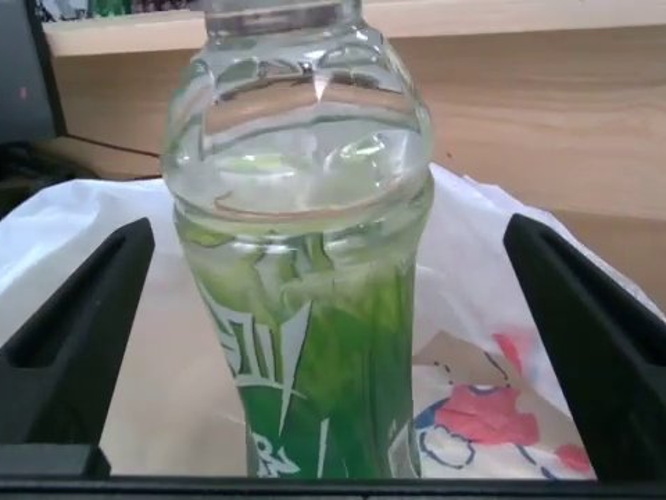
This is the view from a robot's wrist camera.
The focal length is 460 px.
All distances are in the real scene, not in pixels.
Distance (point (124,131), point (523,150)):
16.6 in
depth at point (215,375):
8.9 in
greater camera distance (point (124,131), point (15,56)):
point (124,131)
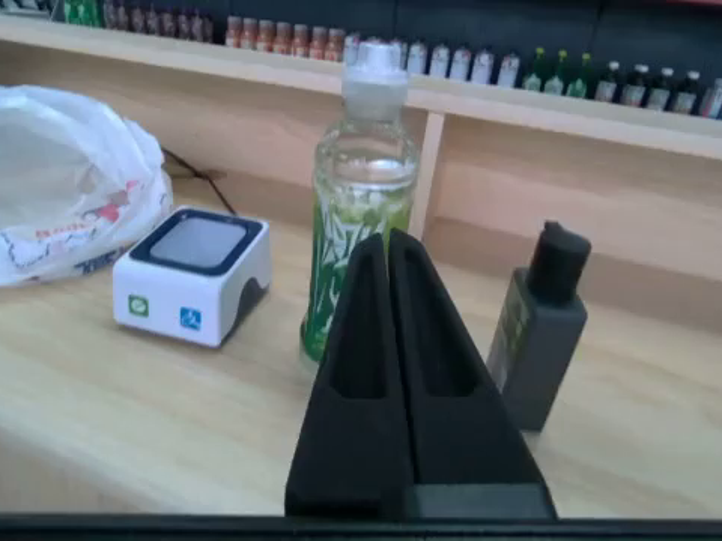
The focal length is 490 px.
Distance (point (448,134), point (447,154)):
1.3 in
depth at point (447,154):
24.8 in
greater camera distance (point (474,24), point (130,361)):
point (474,24)
